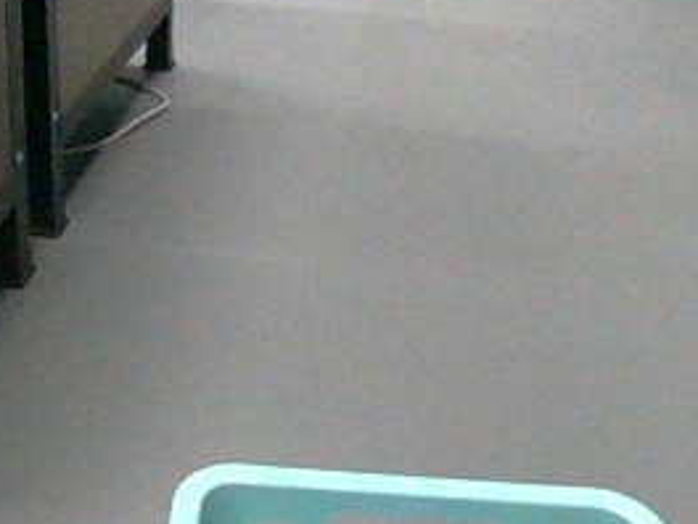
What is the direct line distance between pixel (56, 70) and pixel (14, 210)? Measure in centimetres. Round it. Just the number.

17

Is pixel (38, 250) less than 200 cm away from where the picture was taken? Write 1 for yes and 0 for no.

1

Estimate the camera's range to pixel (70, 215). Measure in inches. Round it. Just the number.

52

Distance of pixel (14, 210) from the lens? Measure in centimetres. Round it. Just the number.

112

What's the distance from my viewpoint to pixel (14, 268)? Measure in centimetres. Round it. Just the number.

114

